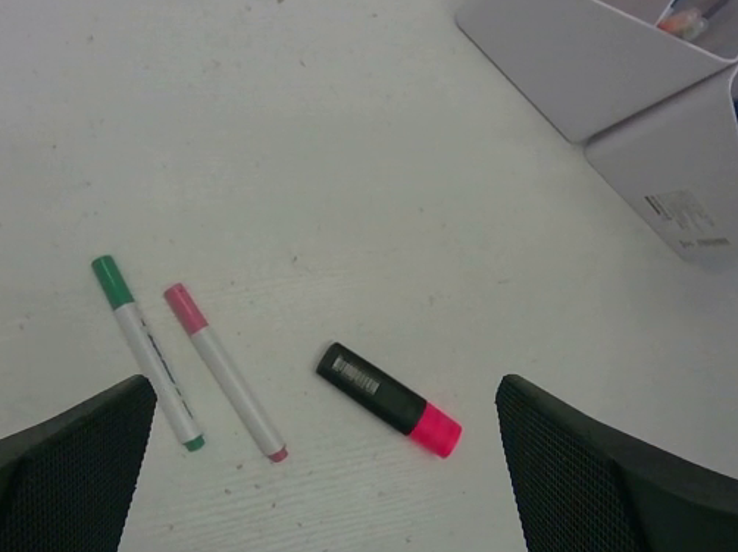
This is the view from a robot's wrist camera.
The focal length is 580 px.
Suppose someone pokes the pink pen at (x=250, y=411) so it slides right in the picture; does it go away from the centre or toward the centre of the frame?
Toward the centre.
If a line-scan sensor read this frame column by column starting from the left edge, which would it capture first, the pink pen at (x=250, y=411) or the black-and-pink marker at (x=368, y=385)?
The pink pen.
